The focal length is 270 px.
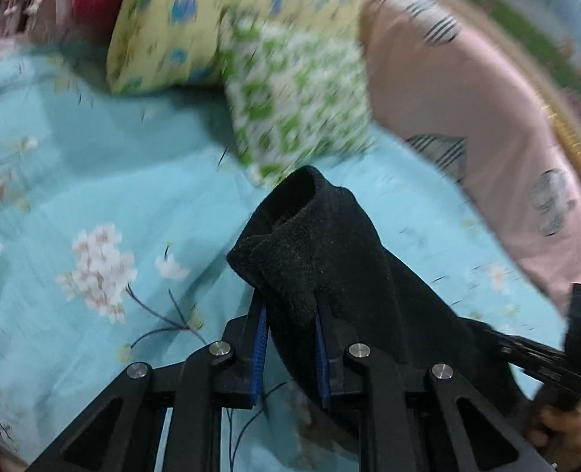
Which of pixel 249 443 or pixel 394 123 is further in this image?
pixel 394 123

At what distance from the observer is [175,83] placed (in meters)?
0.281

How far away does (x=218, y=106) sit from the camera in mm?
339

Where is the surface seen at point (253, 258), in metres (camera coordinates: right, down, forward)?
(-0.017, 0.010, 0.122)

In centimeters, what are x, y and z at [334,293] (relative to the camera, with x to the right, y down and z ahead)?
(2.2, 2.8, 13.0)

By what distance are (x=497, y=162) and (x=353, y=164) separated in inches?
15.22

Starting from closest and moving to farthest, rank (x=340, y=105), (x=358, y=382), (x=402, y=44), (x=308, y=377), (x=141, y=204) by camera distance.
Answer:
(x=358, y=382) → (x=308, y=377) → (x=141, y=204) → (x=340, y=105) → (x=402, y=44)

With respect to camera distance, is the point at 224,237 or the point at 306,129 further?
the point at 306,129

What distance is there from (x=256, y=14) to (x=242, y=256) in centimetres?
33.0

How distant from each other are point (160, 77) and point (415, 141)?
55.1 cm

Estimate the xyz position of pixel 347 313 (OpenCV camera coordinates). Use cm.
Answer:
(2.8, 3.8, 12.9)

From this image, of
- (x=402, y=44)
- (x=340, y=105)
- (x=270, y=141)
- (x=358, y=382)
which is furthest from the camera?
(x=402, y=44)

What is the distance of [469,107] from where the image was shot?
46.7cm

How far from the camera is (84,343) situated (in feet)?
0.397

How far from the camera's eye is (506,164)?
0.489 meters

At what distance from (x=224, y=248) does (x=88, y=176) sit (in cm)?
13.6

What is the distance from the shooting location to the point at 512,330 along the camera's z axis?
1.368 ft

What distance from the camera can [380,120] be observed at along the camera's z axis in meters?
0.578

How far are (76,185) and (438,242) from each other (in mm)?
529

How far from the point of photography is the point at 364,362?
2.82 inches

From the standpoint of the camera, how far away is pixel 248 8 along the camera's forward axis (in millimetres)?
250

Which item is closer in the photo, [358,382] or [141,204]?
[358,382]
